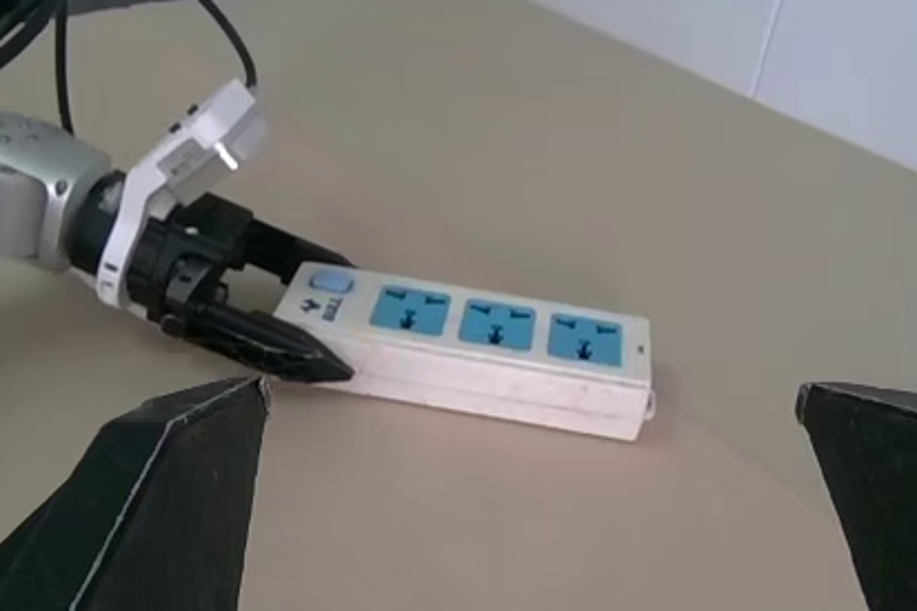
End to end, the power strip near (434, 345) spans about 17 centimeters.
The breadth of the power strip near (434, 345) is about 6 centimeters.
